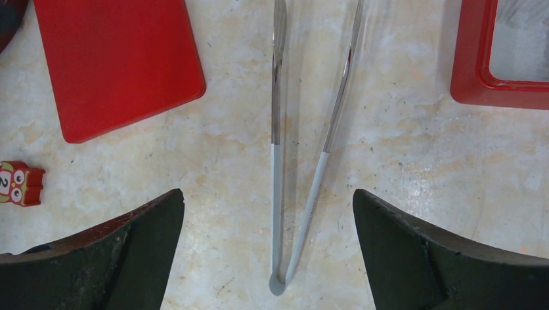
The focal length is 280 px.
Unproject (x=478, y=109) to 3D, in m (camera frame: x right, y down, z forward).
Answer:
(0.181, -0.040, 0.249)

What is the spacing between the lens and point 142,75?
12.94 inches

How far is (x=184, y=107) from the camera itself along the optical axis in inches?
12.70

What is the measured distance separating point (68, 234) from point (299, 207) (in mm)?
303

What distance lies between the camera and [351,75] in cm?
27.8

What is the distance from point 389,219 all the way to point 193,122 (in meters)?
0.261

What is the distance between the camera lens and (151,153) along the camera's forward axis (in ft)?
1.091

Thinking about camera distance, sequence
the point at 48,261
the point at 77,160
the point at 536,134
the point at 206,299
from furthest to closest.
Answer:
the point at 77,160, the point at 206,299, the point at 536,134, the point at 48,261

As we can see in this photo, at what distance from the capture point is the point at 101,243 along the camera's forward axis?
7.9 centimetres

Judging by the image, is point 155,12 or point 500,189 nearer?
point 500,189

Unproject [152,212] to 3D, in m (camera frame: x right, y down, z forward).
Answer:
(-0.047, 0.022, 0.109)

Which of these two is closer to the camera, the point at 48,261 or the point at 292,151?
the point at 48,261

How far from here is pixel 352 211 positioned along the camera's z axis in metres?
0.275

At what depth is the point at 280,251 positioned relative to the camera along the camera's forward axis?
0.959 ft

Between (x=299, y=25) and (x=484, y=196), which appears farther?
(x=299, y=25)

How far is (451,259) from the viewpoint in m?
0.067

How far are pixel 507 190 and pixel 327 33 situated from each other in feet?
0.714

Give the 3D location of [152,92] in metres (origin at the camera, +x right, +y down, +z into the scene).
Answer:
(-0.140, -0.072, 0.324)

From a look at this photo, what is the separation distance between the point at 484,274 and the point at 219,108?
28.5cm

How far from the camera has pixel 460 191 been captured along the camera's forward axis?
0.251 m

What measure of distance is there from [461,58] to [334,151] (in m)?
0.133

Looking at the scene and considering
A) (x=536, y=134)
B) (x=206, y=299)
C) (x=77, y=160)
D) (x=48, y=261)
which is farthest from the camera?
(x=77, y=160)

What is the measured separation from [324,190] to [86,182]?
29.6 centimetres
